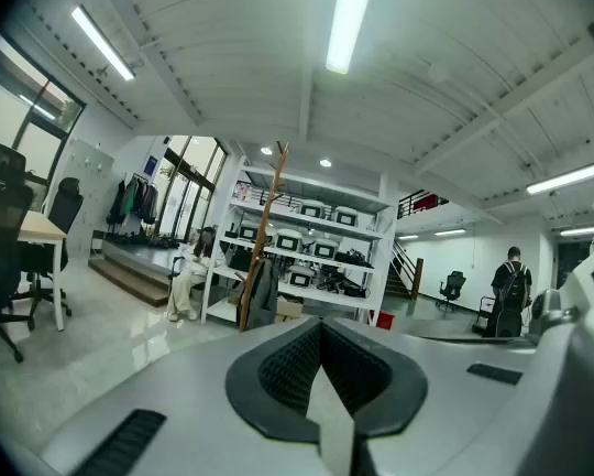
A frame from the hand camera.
From where the picture was taken, the spot at x=449, y=253 is about 3.9 m away.
Along the camera's viewing axis, the bag at pixel x=256, y=290 is 0.8 m out.
From the lens, the spot at x=395, y=291 is about 4.1 m away.
